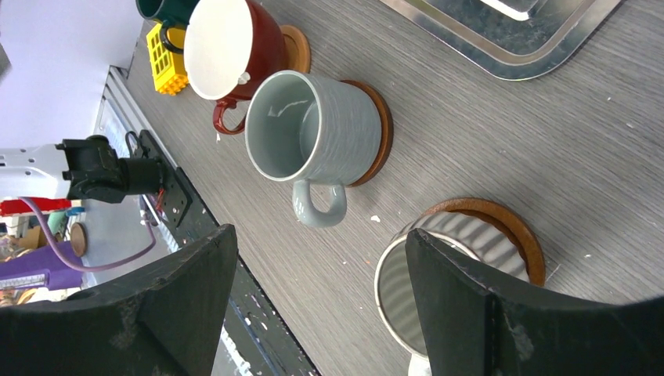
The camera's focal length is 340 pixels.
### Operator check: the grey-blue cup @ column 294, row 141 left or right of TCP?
left

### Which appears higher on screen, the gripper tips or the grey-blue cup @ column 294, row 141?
the grey-blue cup @ column 294, row 141

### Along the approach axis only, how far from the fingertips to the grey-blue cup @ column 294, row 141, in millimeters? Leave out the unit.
189

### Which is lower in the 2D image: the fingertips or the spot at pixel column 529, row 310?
the spot at pixel column 529, row 310

